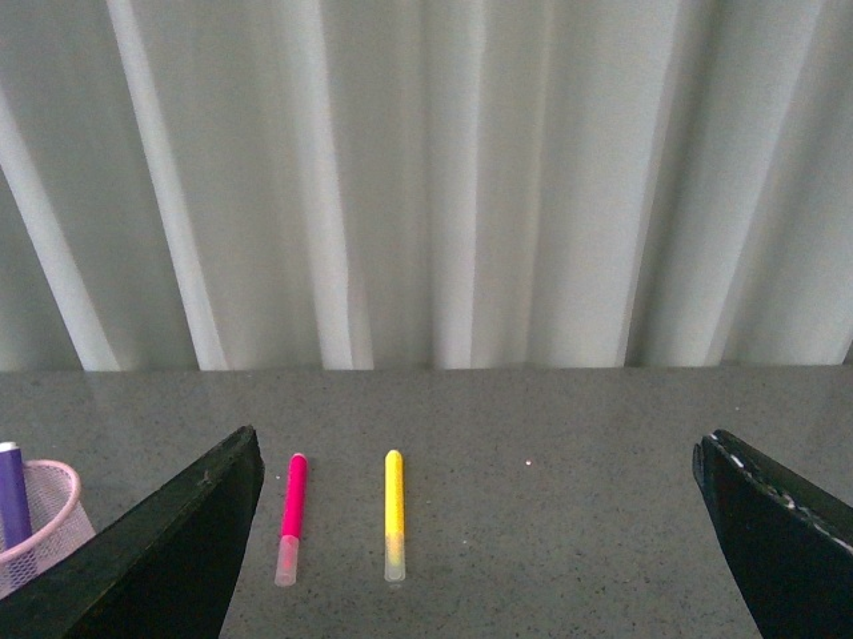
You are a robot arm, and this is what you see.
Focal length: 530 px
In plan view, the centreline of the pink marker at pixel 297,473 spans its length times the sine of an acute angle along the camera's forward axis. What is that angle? 84 deg.
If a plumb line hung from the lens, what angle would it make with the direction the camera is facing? 63 deg.
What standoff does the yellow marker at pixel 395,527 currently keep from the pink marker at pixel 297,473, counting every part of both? 0.07 metres.
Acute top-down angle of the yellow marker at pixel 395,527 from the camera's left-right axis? 86 deg.
